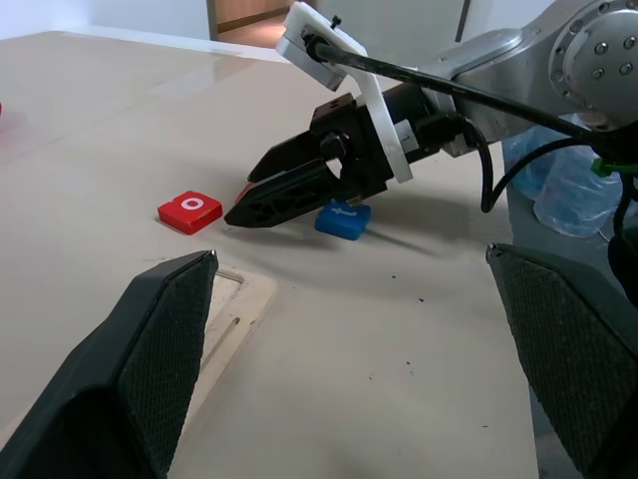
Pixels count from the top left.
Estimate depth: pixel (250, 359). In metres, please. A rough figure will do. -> 0.18
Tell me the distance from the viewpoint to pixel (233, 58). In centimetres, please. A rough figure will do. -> 64
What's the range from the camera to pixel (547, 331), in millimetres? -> 77
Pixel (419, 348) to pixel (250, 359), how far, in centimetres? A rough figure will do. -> 8
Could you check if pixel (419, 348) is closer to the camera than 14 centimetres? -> No.
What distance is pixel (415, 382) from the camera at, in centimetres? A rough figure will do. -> 17
